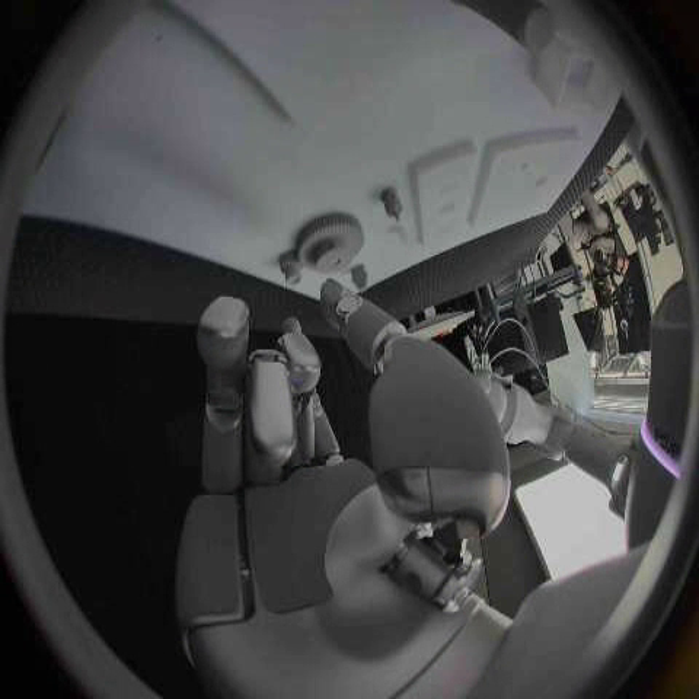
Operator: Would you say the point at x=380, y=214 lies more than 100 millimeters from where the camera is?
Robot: Yes.
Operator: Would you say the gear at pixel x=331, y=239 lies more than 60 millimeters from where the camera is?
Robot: Yes.
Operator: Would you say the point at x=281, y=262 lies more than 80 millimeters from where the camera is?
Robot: Yes.
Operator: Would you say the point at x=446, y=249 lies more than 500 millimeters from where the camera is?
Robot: No.
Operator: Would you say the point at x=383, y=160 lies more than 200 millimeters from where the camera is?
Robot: No.
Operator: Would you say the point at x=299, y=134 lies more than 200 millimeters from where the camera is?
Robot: No.
